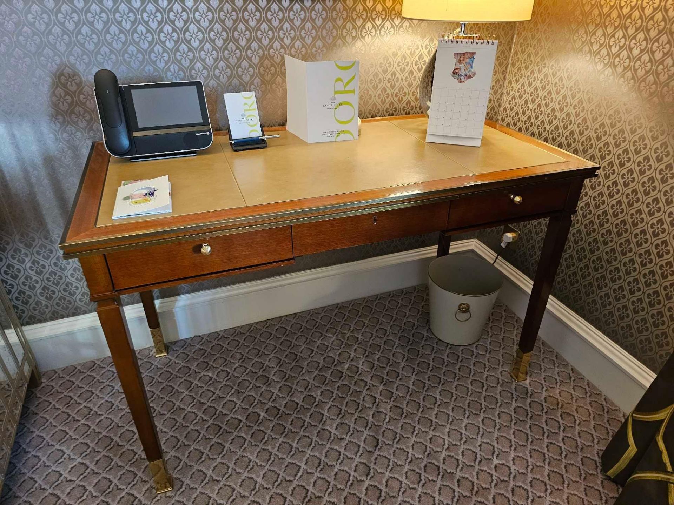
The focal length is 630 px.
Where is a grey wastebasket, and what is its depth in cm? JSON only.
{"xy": [461, 297], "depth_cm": 181.2}
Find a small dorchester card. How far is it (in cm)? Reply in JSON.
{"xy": [143, 198], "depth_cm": 127.9}
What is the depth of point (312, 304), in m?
2.070
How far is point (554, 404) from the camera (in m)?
1.725
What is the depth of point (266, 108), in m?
1.726
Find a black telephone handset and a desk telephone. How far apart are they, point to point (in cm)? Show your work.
Black telephone handset: at (111, 112), depth ~ 143.9 cm
Desk telephone: at (151, 117), depth ~ 149.0 cm
Offset across the image ~ 7.7 cm
Depth offset = 149.0 - 143.9 = 5.1 cm
Distance = sqrt(offset across the image**2 + depth offset**2) = sqrt(7.7**2 + 5.1**2) = 9.2 cm
